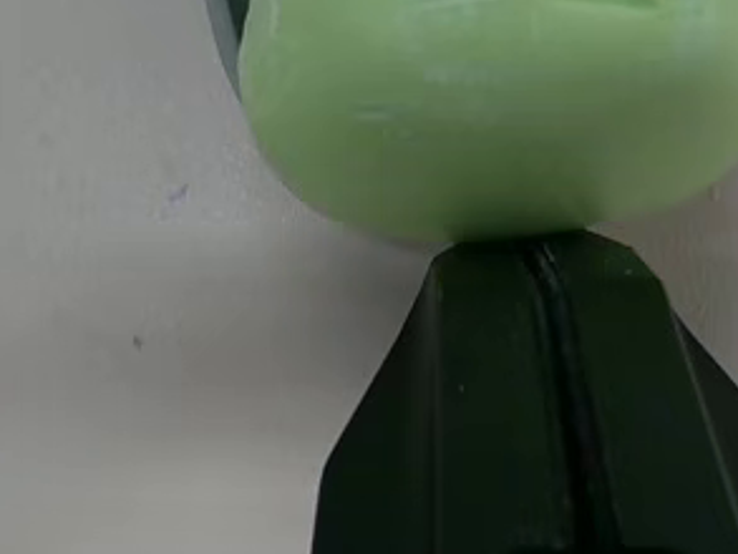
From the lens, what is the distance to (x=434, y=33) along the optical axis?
0.234 ft

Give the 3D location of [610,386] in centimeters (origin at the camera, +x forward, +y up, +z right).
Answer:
(6.7, -0.7, 1.7)

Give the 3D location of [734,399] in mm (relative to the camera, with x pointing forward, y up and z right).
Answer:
(71, -9, 27)

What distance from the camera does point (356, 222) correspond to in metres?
0.087

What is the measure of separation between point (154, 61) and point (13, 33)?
0.016 m

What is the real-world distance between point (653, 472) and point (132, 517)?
6.6 centimetres

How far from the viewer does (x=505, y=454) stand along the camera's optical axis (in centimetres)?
6.3

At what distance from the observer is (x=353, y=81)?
0.074 metres

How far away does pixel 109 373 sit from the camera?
0.111 meters

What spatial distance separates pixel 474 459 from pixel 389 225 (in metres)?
0.028

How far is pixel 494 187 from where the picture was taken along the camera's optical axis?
8.0 cm

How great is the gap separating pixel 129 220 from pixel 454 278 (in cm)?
4.5

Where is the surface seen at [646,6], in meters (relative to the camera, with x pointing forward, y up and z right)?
(0.073, 0.021, 0.021)

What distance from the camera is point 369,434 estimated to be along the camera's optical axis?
0.071 meters

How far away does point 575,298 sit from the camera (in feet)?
0.250

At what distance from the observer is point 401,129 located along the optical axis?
75mm

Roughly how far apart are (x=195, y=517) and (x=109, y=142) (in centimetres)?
4.2
